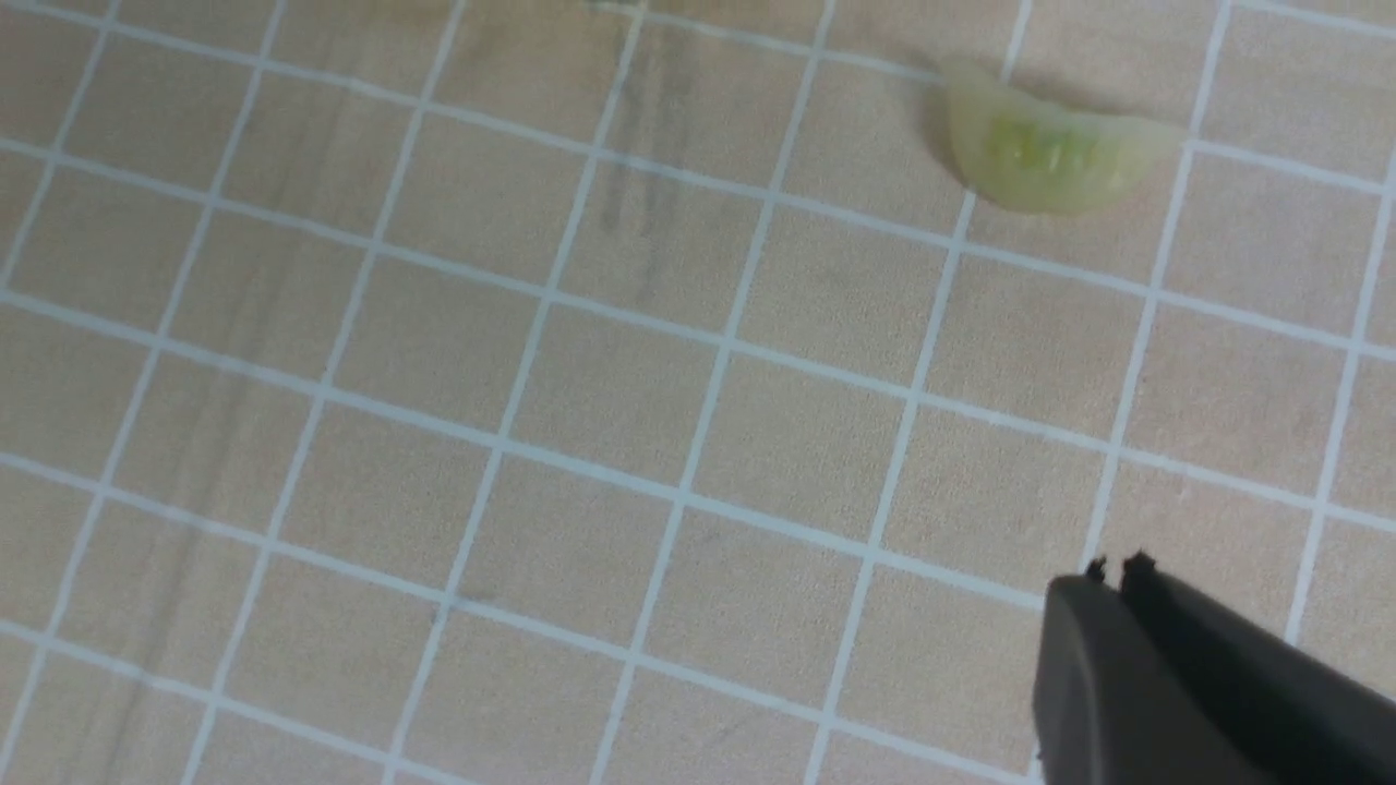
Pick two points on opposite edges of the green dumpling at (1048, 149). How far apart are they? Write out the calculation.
Actual size ≈ 2.8 cm
Endpoints: (1029, 212), (1062, 105)
Size in the image = sqrt((1062 - 1029)^2 + (212 - 105)^2) = 112 px
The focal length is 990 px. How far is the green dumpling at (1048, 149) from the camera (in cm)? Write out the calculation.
Depth = focal length * actual size / size in the image = 990 * 2.8 / 112 = 24.8 cm
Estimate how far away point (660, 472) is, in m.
0.245
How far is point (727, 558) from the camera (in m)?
0.241
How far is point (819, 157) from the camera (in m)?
0.255
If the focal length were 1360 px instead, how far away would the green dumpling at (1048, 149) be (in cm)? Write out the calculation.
Depth = focal length * actual size / size in the image = 1360 * 2.8 / 112 = 34.0 cm
